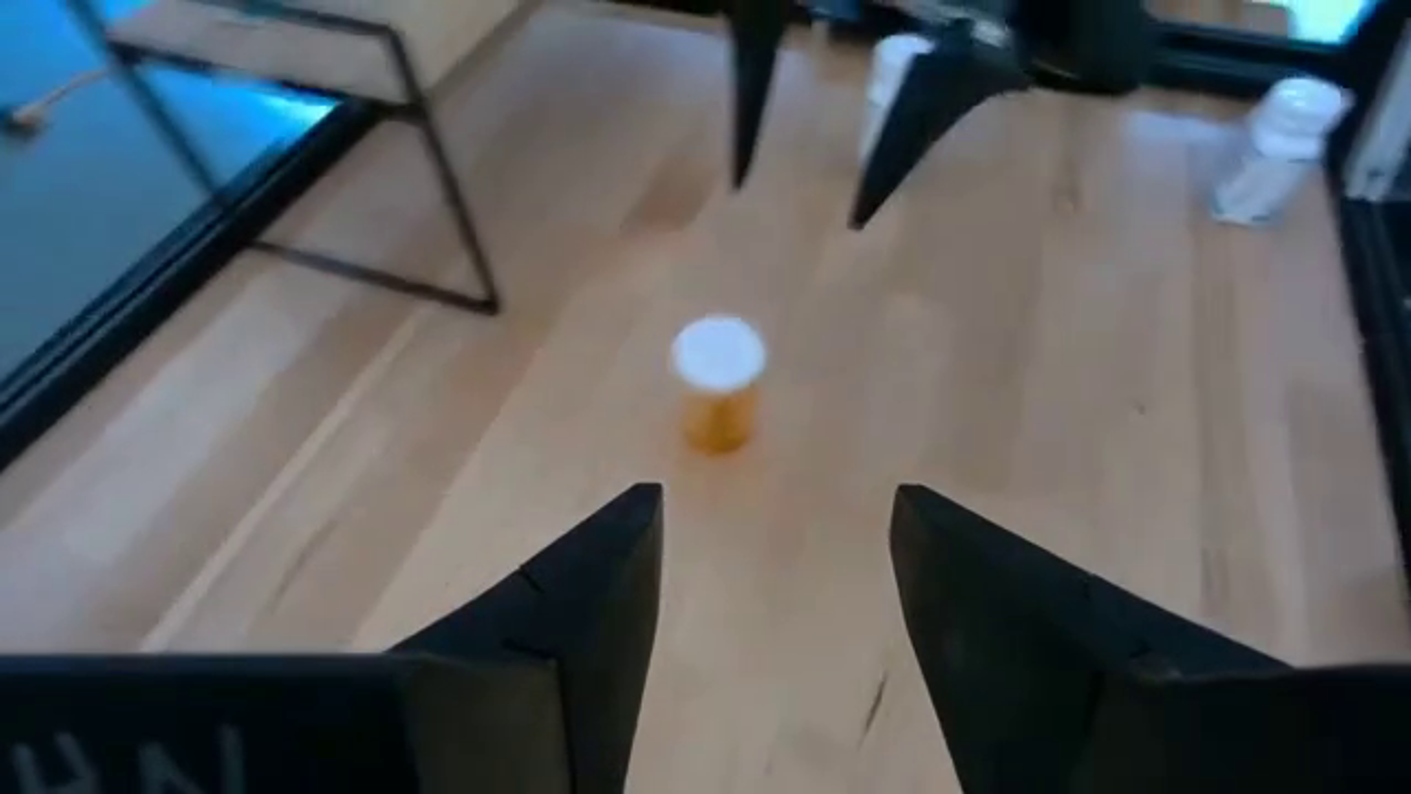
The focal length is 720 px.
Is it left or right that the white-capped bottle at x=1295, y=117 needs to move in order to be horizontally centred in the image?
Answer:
left
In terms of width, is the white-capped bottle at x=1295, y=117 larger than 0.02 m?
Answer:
yep
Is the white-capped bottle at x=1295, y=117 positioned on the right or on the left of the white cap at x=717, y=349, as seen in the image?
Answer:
right
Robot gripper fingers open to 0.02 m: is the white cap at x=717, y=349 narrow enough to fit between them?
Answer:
nope
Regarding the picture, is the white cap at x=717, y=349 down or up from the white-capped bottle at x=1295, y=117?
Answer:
down
